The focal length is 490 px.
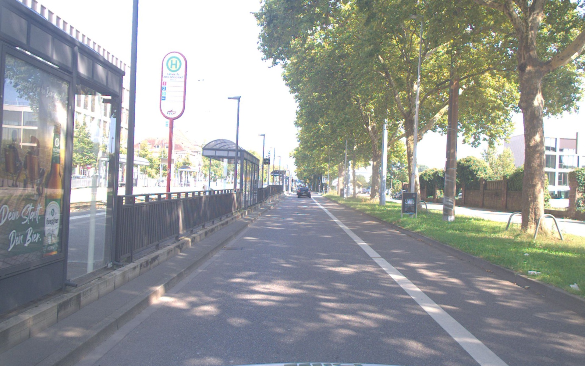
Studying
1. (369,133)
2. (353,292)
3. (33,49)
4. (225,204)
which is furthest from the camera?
(369,133)

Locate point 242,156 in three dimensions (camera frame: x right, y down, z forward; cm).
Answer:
(-240, -99, 2164)

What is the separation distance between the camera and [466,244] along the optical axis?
38.7 ft

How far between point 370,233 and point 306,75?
50.6 ft

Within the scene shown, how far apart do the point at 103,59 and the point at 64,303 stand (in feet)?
10.5

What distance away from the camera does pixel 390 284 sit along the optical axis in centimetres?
784

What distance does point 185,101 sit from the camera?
34.4ft

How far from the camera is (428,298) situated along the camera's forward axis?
272 inches

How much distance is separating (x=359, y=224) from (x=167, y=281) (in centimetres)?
1431

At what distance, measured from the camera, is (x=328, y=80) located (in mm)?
31128

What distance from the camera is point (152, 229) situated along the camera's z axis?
8219 millimetres

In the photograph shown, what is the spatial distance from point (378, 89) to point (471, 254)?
22.8 metres

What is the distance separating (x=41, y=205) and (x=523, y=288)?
6.84 meters

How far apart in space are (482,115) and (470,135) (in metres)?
9.37

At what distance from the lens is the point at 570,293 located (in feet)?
22.2

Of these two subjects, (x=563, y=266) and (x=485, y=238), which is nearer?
(x=563, y=266)

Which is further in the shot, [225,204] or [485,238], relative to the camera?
[225,204]

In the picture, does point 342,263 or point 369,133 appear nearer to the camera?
point 342,263

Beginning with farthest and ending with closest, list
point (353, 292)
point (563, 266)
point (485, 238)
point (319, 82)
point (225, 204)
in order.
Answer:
point (319, 82), point (225, 204), point (485, 238), point (563, 266), point (353, 292)

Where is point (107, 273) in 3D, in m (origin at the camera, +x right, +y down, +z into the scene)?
(-2.49, 1.17, 6.46)

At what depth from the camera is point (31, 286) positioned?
4360mm

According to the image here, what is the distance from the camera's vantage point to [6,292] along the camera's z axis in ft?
13.8

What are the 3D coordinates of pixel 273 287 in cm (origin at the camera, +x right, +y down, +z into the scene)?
(-37, 157, 755)
